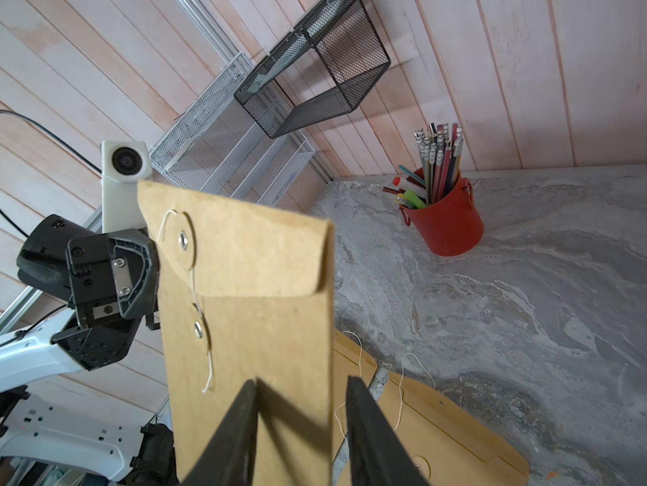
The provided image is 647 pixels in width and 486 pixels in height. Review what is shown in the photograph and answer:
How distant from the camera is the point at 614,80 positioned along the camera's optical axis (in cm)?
36.1

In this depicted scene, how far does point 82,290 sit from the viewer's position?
19.7 cm

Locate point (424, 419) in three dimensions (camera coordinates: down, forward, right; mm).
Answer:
(211, 360, 128)

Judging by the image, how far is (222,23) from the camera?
68.1 centimetres

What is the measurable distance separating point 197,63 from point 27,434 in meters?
0.773

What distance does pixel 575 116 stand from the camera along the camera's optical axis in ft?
1.358

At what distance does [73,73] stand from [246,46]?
398mm

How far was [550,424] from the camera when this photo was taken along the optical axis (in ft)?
0.967

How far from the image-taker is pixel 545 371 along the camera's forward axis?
1.048ft

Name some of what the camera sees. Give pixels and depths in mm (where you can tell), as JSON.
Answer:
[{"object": "loose white string", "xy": [195, 290]}, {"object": "red pen pot", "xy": [446, 218], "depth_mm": 422}]

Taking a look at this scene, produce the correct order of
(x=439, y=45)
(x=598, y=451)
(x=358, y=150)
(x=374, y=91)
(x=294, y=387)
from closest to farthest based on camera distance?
1. (x=294, y=387)
2. (x=598, y=451)
3. (x=439, y=45)
4. (x=374, y=91)
5. (x=358, y=150)

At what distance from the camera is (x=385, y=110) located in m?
0.601

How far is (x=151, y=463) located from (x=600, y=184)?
2.560ft

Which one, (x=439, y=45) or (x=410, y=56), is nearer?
(x=439, y=45)

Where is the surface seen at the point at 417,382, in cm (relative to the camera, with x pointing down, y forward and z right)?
(18.0, 38.9, 12.8)

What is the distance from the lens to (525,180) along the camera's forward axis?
46.7 cm

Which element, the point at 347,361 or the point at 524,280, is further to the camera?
the point at 347,361

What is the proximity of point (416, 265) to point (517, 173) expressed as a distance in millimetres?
219
